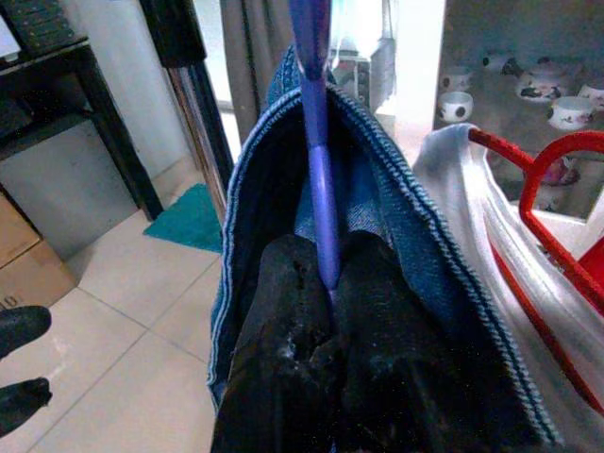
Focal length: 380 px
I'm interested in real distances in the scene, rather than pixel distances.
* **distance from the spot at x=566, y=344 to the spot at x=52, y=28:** 1.385 m.
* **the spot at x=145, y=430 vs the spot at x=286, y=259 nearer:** The spot at x=286, y=259.
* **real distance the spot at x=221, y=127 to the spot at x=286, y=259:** 0.164 m.
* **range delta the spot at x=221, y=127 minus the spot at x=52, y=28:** -0.870 m.
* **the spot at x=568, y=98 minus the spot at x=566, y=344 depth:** 0.405 m.
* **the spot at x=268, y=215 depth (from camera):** 0.106 m.
